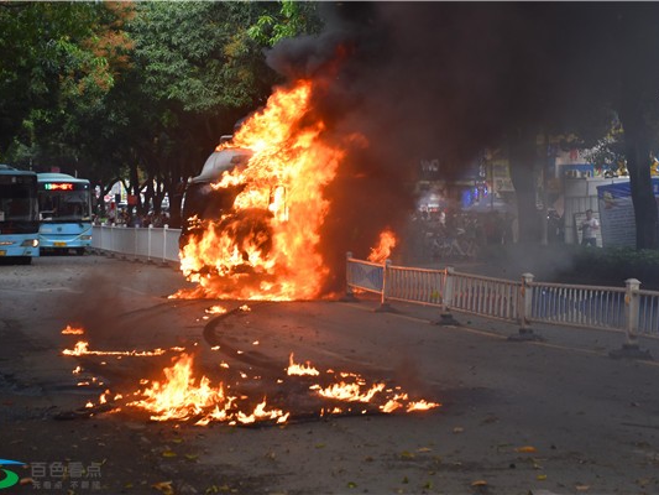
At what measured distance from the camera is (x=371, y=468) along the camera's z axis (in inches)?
260

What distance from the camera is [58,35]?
16303 mm

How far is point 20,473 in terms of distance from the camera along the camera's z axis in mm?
6641

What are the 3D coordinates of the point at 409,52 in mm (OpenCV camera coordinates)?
(1247, -3022, 15437)

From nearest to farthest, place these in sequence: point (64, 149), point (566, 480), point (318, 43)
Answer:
point (566, 480) → point (318, 43) → point (64, 149)

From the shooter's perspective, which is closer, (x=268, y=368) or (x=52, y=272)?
(x=268, y=368)

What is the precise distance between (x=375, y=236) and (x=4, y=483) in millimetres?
13558

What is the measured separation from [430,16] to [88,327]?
6.56 metres

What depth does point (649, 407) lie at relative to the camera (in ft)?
28.6

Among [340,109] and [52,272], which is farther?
[52,272]

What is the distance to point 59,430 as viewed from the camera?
7.86m

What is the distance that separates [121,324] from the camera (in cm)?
1455

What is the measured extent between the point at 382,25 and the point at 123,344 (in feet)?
21.3

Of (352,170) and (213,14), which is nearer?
(352,170)

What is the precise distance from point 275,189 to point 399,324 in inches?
196

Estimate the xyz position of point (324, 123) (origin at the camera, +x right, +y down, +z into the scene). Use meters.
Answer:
(-0.09, -2.25, 18.02)

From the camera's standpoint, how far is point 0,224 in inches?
1203

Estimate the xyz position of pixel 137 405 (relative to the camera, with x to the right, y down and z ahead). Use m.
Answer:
(-1.68, 1.38, 8.72)

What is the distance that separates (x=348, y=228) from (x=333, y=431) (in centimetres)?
1169

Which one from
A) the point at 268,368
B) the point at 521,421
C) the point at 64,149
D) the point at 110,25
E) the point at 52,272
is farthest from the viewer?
the point at 64,149

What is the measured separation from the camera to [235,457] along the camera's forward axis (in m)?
6.93

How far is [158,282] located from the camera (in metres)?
23.1

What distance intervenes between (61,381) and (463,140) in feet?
29.8
